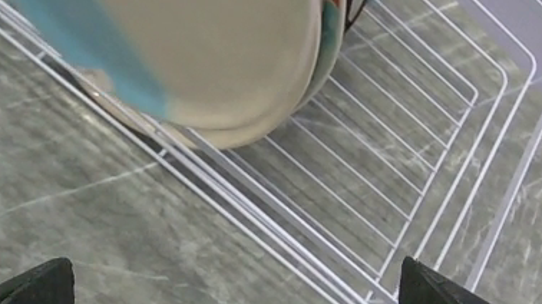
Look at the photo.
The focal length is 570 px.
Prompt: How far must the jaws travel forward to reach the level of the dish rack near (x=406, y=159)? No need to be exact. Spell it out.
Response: two hundred eighty-three millimetres

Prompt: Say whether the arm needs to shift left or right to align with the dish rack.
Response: right

